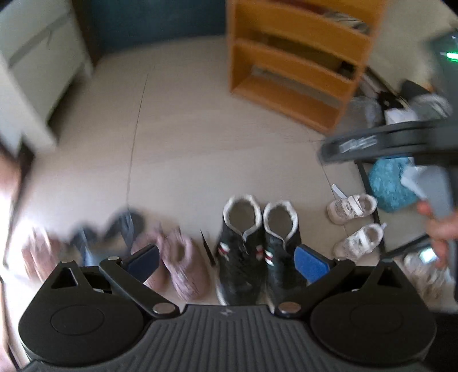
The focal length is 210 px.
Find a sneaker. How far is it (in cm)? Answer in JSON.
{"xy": [240, 242], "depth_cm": 42.3}
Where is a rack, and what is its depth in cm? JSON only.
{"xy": [298, 31], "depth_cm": 46.9}
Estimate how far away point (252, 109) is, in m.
0.725
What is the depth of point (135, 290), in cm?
6.9
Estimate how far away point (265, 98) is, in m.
0.723
